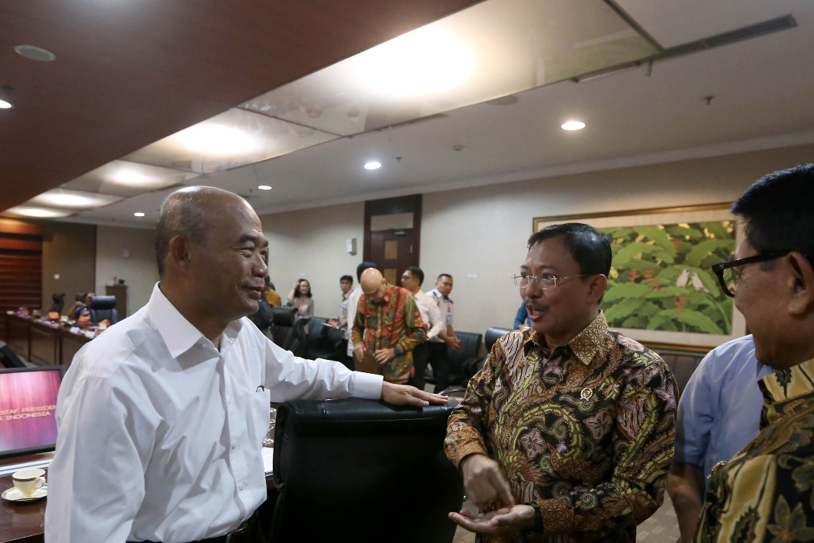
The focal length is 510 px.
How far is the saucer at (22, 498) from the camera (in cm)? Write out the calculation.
Edge pixels: (1, 496), (47, 493)
Real size ≈ 12.4 cm
Size in pixels = √((47 − 1)² + (496 − 493)²) = 46 px
Depth = focal length × real size / size in pixels = 510 × 12.4 / 46 = 137.5 cm
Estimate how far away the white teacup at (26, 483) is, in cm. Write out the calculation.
Edge pixels: (12, 480), (44, 480)
Real size ≈ 8.4 cm
Size in pixels = 44 − 12 = 32 px
Depth = focal length × real size / size in pixels = 510 × 8.4 / 32 = 133.9 cm
